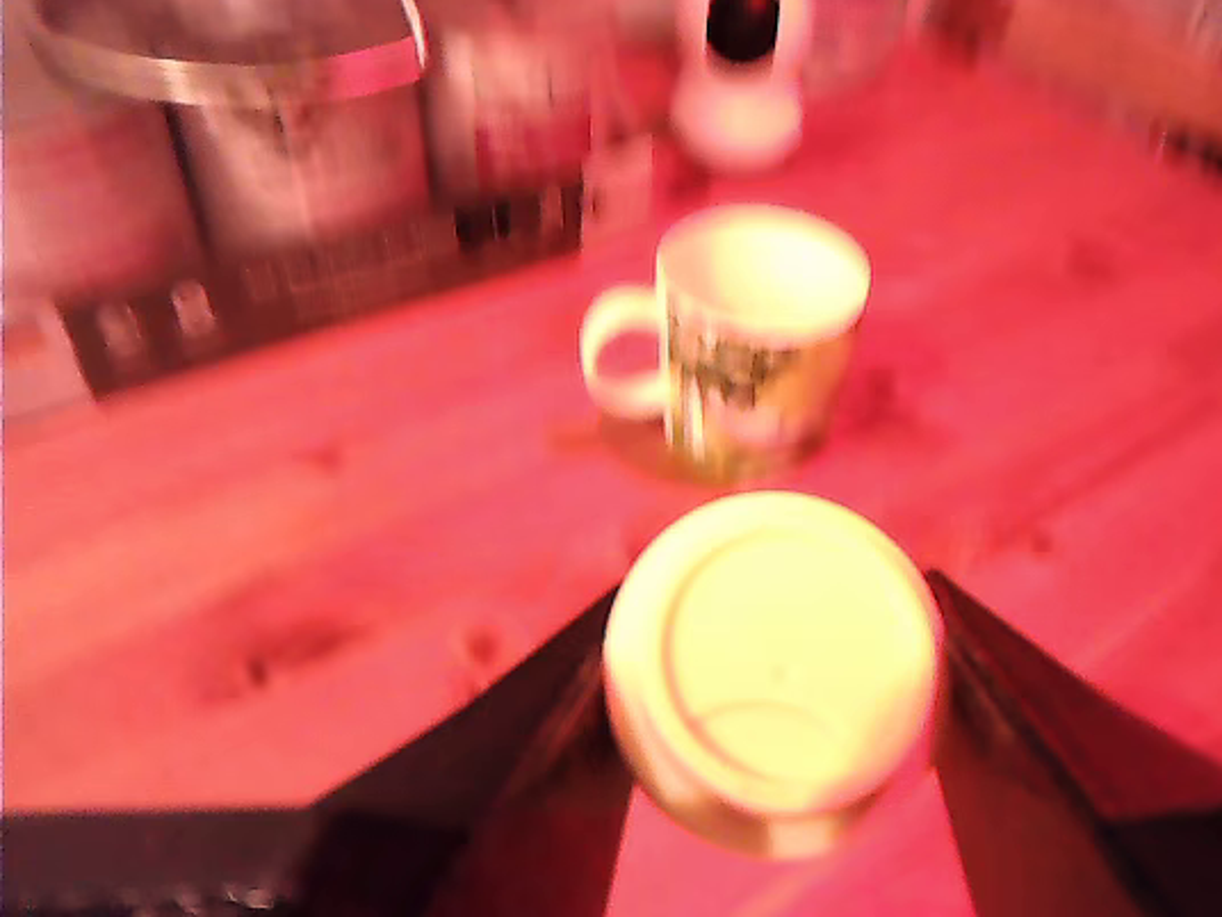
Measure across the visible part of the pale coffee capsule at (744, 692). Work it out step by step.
Real size ≈ 3.6 cm
Opposite edges: (644, 788), (897, 547)
Size in the image = √((897 − 644)² + (788 − 547)²) = 349 px
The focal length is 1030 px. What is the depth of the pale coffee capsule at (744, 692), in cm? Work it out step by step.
Distance from the camera = focal length × real size / size in the image = 1030 × 3.6 / 349 = 10.6 cm
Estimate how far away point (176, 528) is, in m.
0.35
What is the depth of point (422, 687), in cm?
31.7
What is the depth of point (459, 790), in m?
0.08
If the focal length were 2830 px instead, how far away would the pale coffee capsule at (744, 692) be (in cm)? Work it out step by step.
Distance from the camera = focal length × real size / size in the image = 2830 × 3.6 / 349 = 29.2 cm
